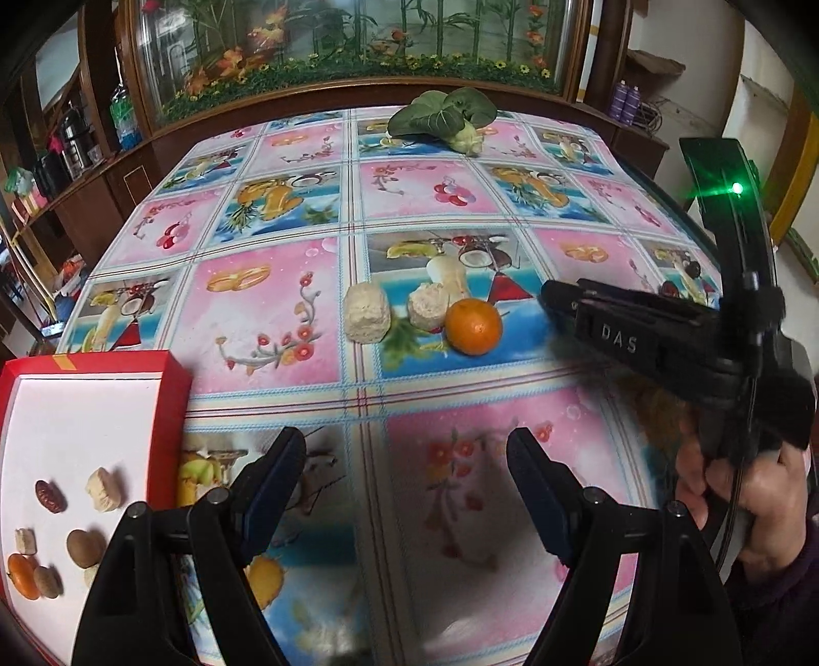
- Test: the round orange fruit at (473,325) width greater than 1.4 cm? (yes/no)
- yes
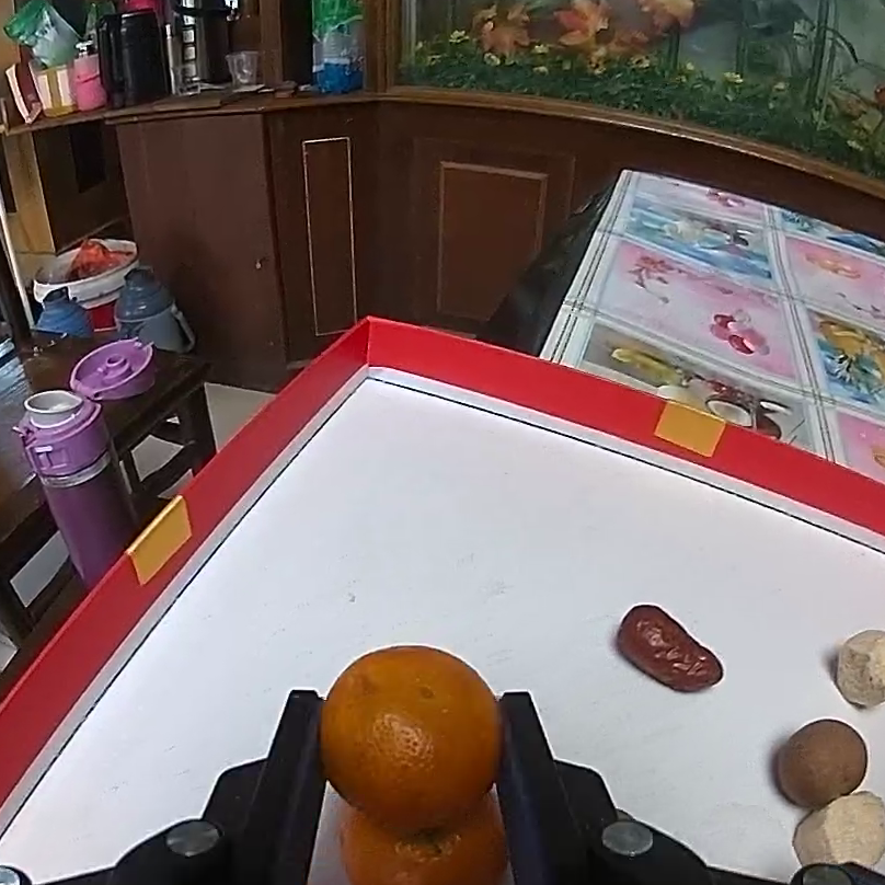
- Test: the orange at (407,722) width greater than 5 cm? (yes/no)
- no
